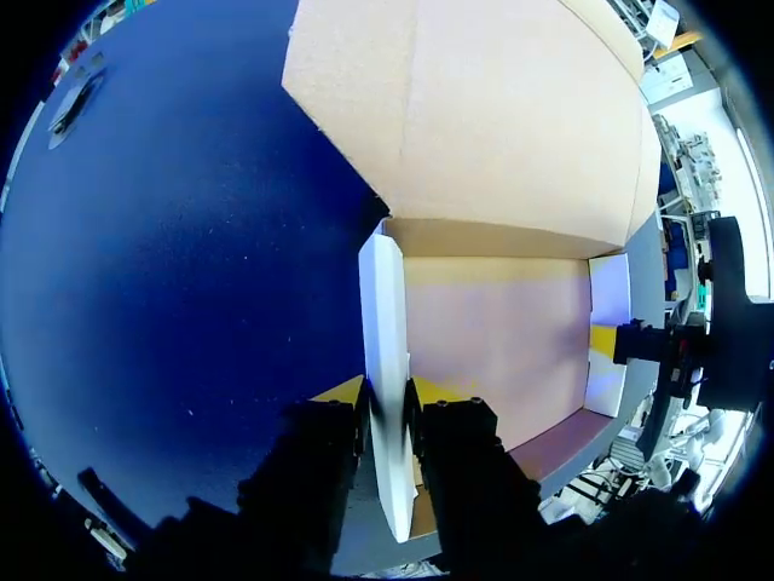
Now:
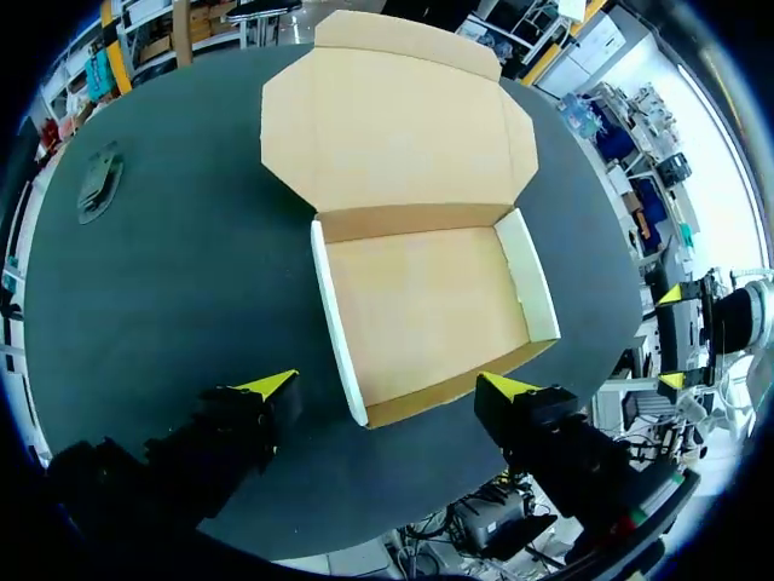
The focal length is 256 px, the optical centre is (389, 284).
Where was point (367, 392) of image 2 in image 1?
hidden
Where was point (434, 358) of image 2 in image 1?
hidden
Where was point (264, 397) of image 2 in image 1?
on the gripper
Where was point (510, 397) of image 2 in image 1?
on the gripper
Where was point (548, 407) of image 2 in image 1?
on the gripper
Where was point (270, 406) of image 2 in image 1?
on the gripper
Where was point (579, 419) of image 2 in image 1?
on the gripper
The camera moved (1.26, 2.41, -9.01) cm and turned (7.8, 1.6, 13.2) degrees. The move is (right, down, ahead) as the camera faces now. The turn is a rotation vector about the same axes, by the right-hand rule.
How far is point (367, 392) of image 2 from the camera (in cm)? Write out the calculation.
In image 1: hidden, so can't triangulate
Depth ≈ 18.0 cm
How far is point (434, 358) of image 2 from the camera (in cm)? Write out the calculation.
In image 1: hidden, so can't triangulate
Depth ≈ 20.2 cm
